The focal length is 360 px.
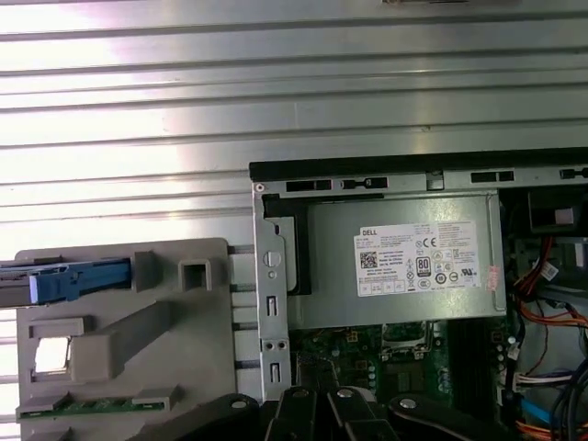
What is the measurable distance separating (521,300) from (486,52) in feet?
0.873

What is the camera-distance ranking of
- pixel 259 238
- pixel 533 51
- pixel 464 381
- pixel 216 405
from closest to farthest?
1. pixel 216 405
2. pixel 259 238
3. pixel 464 381
4. pixel 533 51

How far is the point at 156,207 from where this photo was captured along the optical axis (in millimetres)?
379

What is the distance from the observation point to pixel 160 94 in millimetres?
382

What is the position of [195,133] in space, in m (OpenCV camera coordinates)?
(-0.104, -0.096, 0.382)

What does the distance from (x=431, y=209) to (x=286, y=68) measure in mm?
244

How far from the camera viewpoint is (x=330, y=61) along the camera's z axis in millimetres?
388

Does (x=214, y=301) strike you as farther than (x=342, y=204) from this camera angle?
Yes

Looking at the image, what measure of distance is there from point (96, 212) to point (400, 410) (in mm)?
367

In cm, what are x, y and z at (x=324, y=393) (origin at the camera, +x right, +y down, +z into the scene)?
(1.0, 5.7, 12.2)

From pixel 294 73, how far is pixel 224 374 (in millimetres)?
323

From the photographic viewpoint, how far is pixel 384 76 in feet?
1.278

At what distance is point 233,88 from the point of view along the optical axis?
384 millimetres

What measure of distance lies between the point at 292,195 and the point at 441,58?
0.291 m

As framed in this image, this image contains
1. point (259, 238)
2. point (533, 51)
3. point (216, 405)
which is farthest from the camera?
point (533, 51)

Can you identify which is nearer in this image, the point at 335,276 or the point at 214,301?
the point at 335,276

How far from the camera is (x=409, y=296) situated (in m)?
0.223

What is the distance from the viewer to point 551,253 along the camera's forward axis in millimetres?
372

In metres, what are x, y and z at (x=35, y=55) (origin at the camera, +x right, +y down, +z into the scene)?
(-0.274, -0.179, 0.381)

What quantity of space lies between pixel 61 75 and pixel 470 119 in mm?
441

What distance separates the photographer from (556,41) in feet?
1.303

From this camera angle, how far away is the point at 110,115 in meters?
0.381

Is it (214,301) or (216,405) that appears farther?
(214,301)
